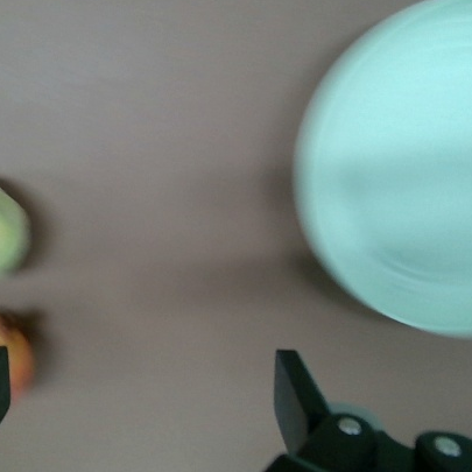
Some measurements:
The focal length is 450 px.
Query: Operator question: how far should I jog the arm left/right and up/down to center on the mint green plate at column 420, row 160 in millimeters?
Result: 183 to the right; 66 up
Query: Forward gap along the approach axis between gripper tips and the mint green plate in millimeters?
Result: 156
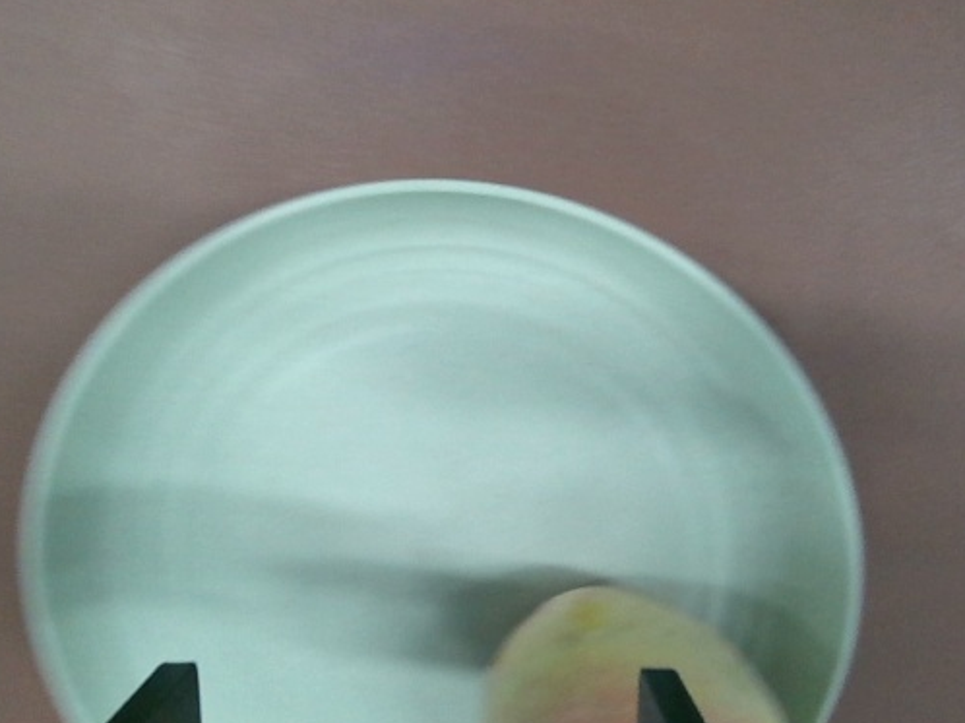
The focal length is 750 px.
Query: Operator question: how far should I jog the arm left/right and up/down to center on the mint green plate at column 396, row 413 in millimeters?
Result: 12 to the left; 53 up
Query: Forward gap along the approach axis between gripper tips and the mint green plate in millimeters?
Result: 60
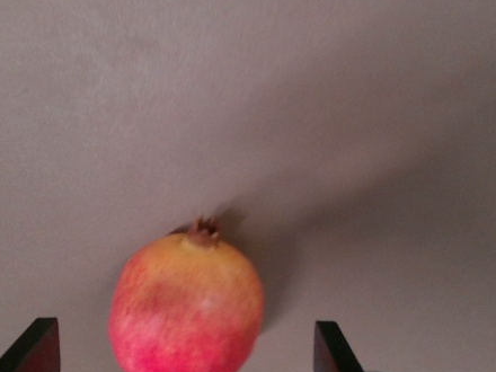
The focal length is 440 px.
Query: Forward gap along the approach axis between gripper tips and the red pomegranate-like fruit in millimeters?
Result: 25
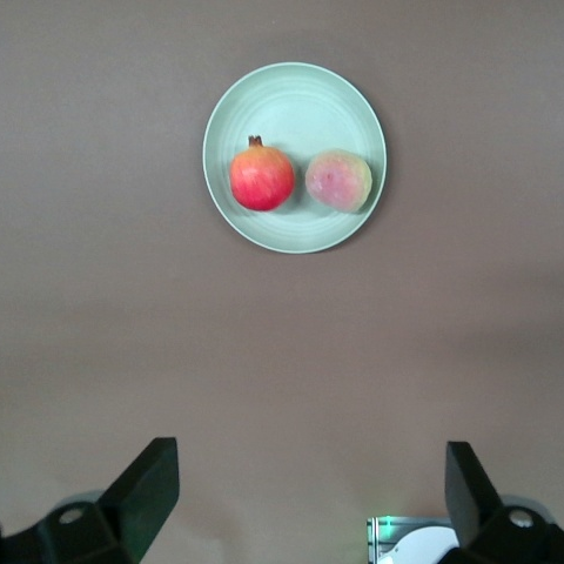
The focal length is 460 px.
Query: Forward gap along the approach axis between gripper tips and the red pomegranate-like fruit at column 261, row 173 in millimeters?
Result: 374
